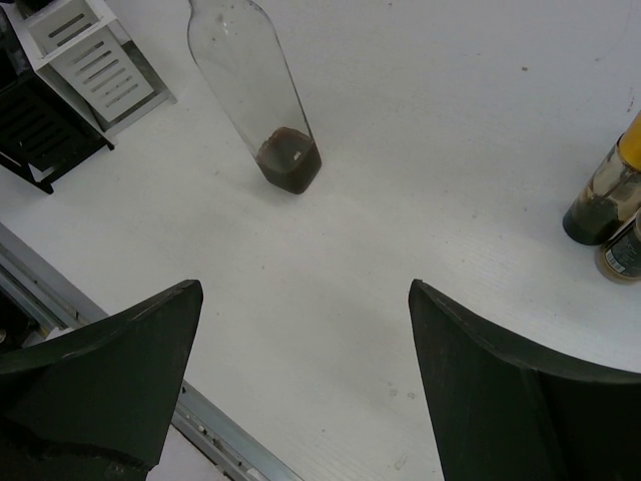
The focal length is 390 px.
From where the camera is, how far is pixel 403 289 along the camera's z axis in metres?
0.37

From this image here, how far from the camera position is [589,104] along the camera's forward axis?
1.327 feet

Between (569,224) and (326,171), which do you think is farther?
(326,171)

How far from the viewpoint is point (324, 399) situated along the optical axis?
347mm

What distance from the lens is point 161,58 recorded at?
1.943 feet

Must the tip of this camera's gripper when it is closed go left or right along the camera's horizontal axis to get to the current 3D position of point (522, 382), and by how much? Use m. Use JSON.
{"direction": "right", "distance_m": 0.042}

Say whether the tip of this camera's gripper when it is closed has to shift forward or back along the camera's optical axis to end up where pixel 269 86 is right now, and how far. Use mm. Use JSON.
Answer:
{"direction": "forward", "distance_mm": 174}

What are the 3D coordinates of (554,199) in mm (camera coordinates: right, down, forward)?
(224, -45, 373)

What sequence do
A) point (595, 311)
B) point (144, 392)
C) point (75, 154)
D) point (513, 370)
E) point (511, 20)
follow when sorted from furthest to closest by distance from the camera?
point (75, 154) → point (511, 20) → point (595, 311) → point (144, 392) → point (513, 370)

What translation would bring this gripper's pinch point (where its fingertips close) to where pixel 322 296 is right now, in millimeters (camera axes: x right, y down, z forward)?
(7, 32, 236)

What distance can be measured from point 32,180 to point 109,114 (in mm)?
131

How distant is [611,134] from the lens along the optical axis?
1.266ft

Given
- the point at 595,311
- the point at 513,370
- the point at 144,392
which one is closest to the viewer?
the point at 513,370

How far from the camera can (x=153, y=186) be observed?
49.2 cm

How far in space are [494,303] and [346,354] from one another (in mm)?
140

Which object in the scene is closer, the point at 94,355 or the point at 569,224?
the point at 94,355

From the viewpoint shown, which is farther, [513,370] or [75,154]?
[75,154]

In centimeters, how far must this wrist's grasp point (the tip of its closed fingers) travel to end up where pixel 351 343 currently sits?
22.6

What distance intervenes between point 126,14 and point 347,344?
2.211ft

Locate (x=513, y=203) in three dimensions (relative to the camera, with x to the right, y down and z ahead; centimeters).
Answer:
(18.8, -4.2, 38.0)

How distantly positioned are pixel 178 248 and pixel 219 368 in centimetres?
14.9

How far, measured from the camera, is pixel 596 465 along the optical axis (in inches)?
2.18

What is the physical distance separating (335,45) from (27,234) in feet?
1.56

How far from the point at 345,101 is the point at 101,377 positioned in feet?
1.49

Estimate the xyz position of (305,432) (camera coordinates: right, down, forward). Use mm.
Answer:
(-13, 161, 339)

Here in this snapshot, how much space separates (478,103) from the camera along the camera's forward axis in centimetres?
43.6

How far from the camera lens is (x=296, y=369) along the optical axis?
36.2 cm
